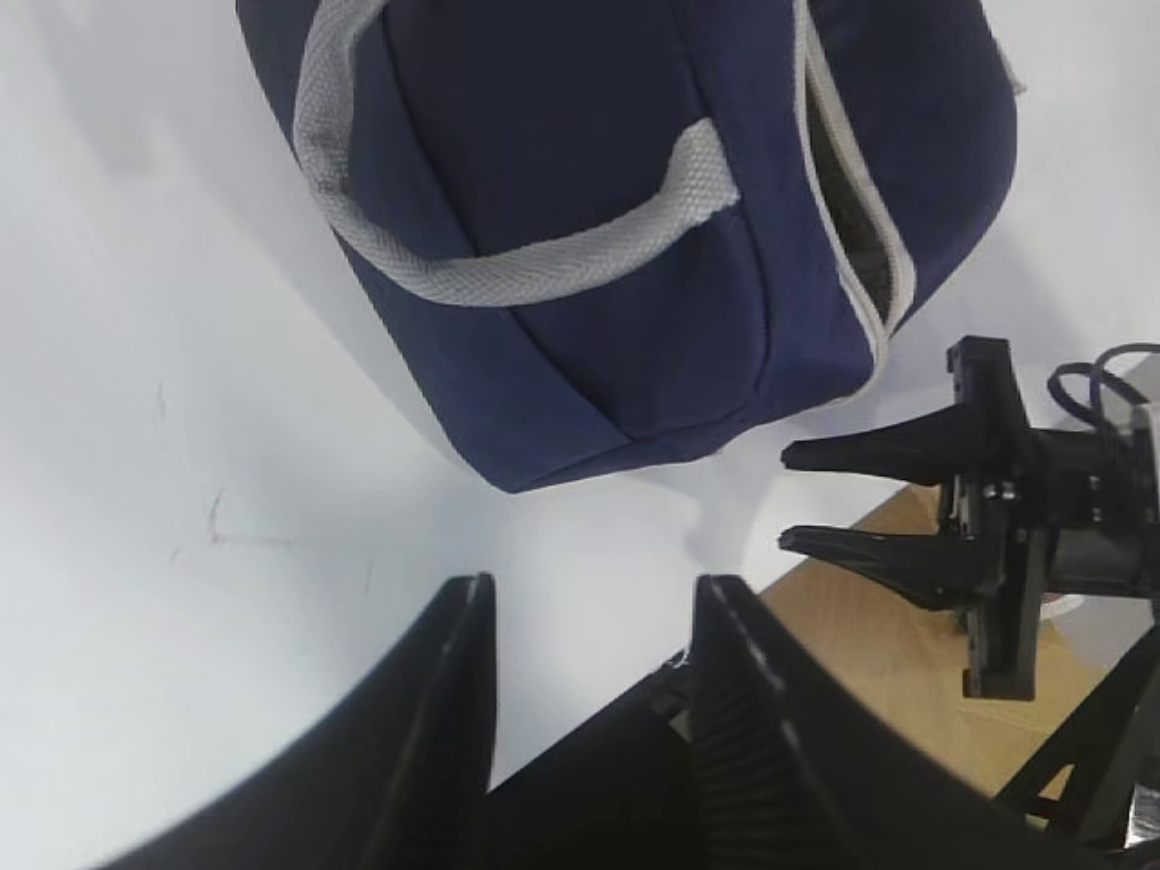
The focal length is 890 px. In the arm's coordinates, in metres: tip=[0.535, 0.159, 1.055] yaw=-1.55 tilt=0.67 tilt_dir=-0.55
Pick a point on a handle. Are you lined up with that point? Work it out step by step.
Handle: pixel (573, 263)
Spot straight below the gripper: (330, 590)
Error right in the image ~ 0.032 m
Error up in the image ~ 0.086 m
Image right, in the arm's axes = (cos(yaw), sin(yaw)) = (cos(-1.55), sin(-1.55)) = (0.021, -1.000)
Image up, in the arm's axes = (-sin(yaw), cos(yaw)) = (1.000, 0.021)
Move = error right * image right + error up * image up = 0.032 * (0.021, -1.000) + 0.086 * (1.000, 0.021) = (0.087, -0.030) m
New position = tip + move = (0.535, 0.159) + (0.087, -0.030) = (0.622, 0.129) m
Distance to move = sqrt(0.087**2 + (-0.030)**2) = 0.092 m
Lined up (within 0.02 m)? 0.092 >= 0.02, so no
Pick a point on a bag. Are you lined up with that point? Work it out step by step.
Bag: pixel (642, 231)
Spot straight below the gripper: (330, 590)
Error right in the image ~ 0.042 m
Error up in the image ~ 0.090 m
Image right, in the arm's axes = (cos(yaw), sin(yaw)) = (cos(-1.55), sin(-1.55)) = (0.021, -1.000)
Image up, in the arm's axes = (-sin(yaw), cos(yaw)) = (1.000, 0.021)
Move = error right * image right + error up * image up = 0.042 * (0.021, -1.000) + 0.090 * (1.000, 0.021) = (0.091, -0.040) m
New position = tip + move = (0.535, 0.159) + (0.091, -0.040) = (0.626, 0.119) m
Distance to move = sqrt(0.091**2 + (-0.040)**2) = 0.099 m
Lined up (within 0.02 m)? 0.099 >= 0.02, so no
